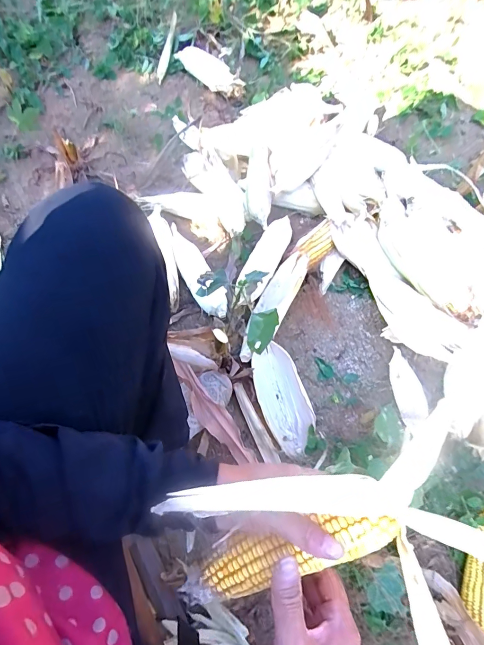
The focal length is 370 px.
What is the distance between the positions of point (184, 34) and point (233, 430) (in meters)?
1.077

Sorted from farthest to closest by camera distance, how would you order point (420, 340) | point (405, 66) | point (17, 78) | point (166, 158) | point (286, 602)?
point (405, 66) → point (17, 78) → point (166, 158) → point (420, 340) → point (286, 602)

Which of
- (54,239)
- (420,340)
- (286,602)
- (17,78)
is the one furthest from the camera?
(17,78)

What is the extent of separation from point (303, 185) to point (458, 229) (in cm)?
29.7

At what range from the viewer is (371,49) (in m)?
1.119

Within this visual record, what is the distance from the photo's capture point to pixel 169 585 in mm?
510

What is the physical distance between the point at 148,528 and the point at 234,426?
0.953 feet

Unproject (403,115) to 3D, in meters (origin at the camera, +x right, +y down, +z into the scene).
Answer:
(0.402, -0.518, 1.011)

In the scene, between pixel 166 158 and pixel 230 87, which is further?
pixel 230 87

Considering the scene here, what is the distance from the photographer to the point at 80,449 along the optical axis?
10.86 inches

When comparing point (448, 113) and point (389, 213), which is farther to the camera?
point (448, 113)

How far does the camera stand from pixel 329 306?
0.748 m

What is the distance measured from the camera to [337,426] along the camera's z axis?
650mm

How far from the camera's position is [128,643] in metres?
0.255

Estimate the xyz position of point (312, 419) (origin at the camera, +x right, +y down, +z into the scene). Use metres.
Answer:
(0.116, 0.166, 0.627)

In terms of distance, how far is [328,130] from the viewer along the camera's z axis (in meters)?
0.765

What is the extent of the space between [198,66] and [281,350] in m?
0.819

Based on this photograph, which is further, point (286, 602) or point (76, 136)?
point (76, 136)

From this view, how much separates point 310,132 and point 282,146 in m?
0.061

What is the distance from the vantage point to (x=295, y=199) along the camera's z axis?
79.3cm

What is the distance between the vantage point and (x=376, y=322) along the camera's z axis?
0.738 m

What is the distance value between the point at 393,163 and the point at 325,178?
143mm

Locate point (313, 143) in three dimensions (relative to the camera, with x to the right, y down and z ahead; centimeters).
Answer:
(13.5, -34.5, 76.3)
